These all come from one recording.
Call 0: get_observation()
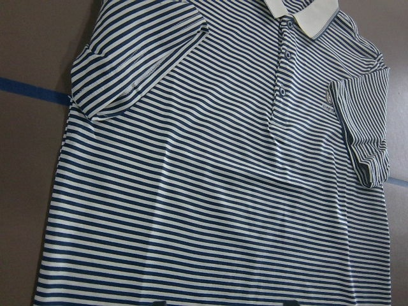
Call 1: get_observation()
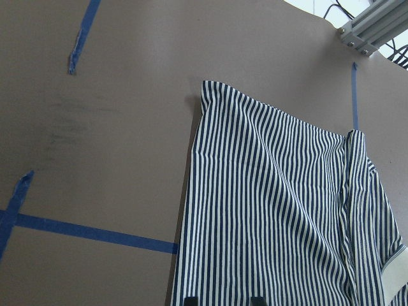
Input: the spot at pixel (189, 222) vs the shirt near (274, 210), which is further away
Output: The shirt near (274, 210).
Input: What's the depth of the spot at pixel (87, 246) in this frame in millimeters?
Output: 257 millimeters.
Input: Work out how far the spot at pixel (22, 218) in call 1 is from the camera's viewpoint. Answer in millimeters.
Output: 244 millimeters.
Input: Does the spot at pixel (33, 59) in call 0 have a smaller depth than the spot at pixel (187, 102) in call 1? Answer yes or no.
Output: Yes.
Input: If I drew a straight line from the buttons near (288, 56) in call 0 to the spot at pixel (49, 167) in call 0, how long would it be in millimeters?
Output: 305 millimeters.
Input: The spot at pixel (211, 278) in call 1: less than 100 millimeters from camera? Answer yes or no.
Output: No.
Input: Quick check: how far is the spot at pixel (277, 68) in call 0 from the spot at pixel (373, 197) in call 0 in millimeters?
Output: 245 millimeters.
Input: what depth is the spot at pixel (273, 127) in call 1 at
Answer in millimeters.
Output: 379 millimeters.
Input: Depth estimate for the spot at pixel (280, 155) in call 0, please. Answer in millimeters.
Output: 357 millimeters.
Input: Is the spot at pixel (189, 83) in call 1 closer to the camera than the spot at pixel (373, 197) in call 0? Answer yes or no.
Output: Yes.
